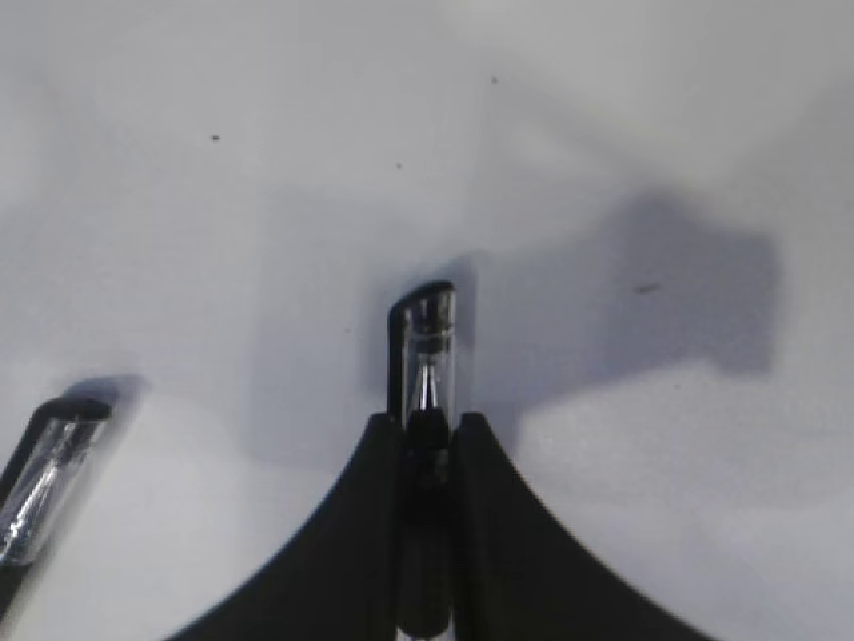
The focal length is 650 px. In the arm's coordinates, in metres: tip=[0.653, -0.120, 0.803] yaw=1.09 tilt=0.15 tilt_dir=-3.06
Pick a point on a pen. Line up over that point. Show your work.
Pen: at (430, 362)
Where the gripper would land: (424, 418)
Error right in the image ≈ 0.002 m
Error up in the image ≈ 0.014 m
Image right, in the arm's axes = (cos(yaw), sin(yaw)) = (cos(1.09), sin(1.09)) = (0.462, 0.887)
Image up, in the arm's axes = (-sin(yaw), cos(yaw)) = (-0.887, 0.462)
Move = error right · image right + error up · image up = 0.002 · (0.462, 0.887) + 0.014 · (-0.887, 0.462) = (-0.011, 0.008) m
Target = tip + move = (0.653, -0.120) + (-0.011, 0.008) = (0.642, -0.112) m
Length of the move = √((-0.011)² + 0.008²) = 0.014 m
Already lined up (within 0.02 m)? 0.014 < 0.02, so yes
